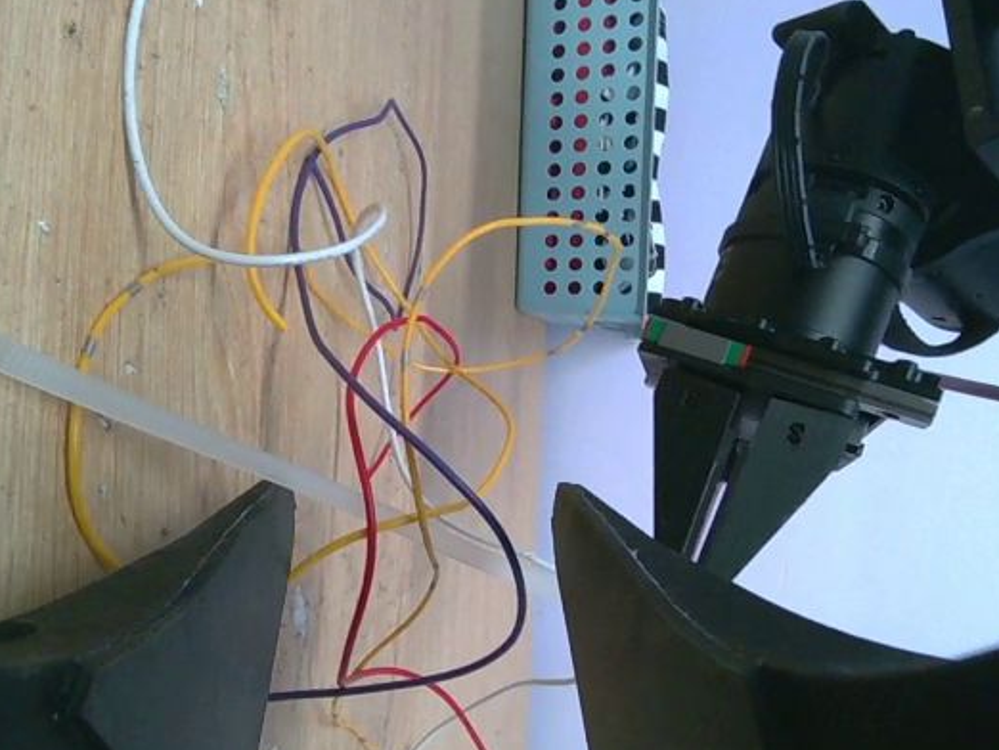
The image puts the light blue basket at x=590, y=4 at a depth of 46.5 cm.
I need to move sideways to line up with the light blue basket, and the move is 9.6 cm right.
